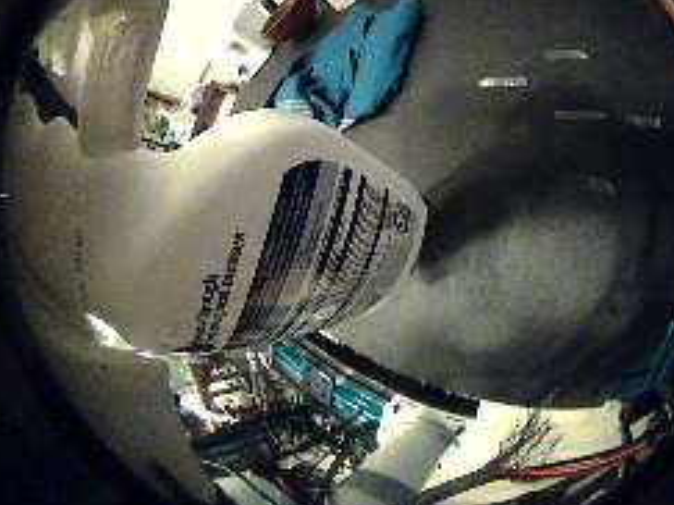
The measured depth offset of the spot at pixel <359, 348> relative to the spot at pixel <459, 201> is 9.7 cm.
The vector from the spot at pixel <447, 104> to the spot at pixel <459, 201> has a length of 10.9 cm.
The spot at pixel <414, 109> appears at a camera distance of 18.6 cm.
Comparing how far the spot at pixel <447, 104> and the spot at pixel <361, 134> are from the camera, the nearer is the spot at pixel <447, 104>.
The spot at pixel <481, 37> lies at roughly 11.1 cm from the camera.
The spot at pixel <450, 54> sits 14.3 cm from the camera.
